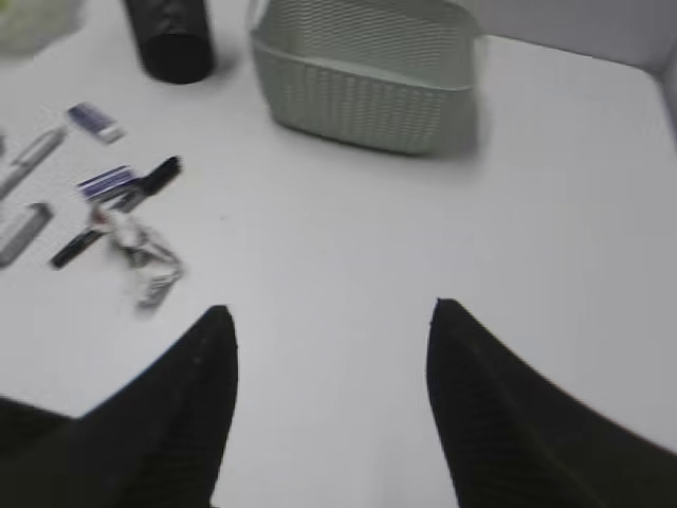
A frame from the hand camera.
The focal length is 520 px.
What is the depth value of the surface at (468, 184), in centimetres? Roughly is fine. Return JSON. -> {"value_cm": 48}
Depth estimate for the surface at (212, 34), please. (Unit: centimetres) Roughly is fine. Return JSON. -> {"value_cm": 53}
quick check: the surface at (167, 436) or the surface at (87, 17) closer to cam? Return JSON. -> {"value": "surface at (167, 436)"}
Range to the surface at (77, 309), in centimetres? Roughly is fine. Return JSON. -> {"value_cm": 37}
Is the surface at (237, 58) located more distant from the camera compared to the surface at (642, 348)? Return JSON. -> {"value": true}
Say how far the surface at (87, 17) is from the surface at (167, 436). (Unit: centimetres) Roughly is fine. Return JSON. -> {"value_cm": 62}
how far between the surface at (468, 184) and the surface at (212, 34)
(Unit: centimetres) Roughly is fine. Return JSON. -> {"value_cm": 30}
